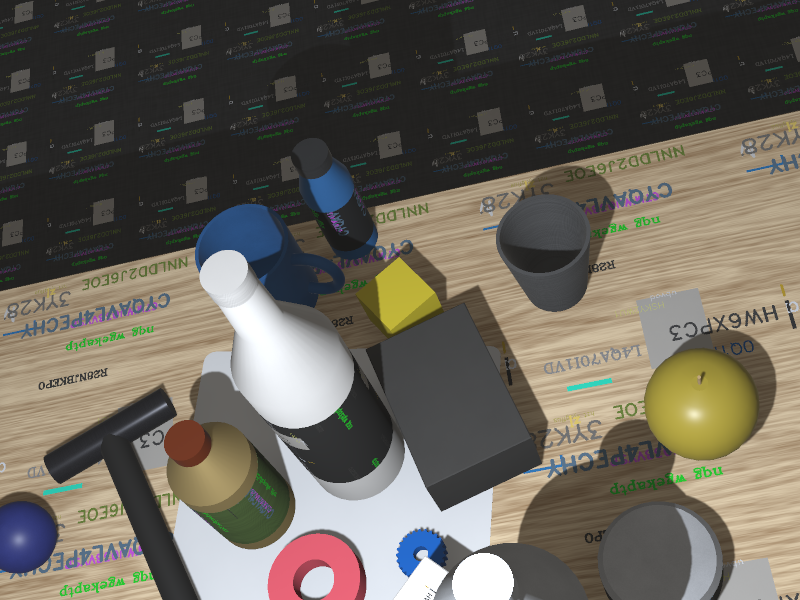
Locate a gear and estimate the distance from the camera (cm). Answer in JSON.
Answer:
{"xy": [417, 545], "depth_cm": 94.8}

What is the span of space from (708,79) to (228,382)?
1.364 meters

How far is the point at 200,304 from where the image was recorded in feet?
3.628

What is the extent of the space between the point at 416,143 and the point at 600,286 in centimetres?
126.1

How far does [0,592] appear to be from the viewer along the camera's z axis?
1022 millimetres

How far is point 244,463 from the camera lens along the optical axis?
2.957ft

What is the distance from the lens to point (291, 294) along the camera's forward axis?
103.7 centimetres

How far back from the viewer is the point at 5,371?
112.2 centimetres

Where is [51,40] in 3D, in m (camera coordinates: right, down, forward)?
(-0.708, -0.527, 2.583)

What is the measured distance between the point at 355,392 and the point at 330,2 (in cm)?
170.7

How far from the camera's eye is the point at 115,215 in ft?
7.655

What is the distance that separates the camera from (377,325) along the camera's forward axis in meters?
1.042

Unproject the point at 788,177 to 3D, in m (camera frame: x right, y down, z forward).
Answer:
(0.314, -0.099, 1.028)

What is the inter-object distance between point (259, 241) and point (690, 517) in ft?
1.406

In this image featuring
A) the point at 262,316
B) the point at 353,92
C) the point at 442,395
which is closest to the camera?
the point at 262,316

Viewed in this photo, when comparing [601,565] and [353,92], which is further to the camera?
[353,92]

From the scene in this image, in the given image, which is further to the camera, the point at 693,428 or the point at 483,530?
the point at 483,530

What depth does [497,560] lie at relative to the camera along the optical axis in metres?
0.617
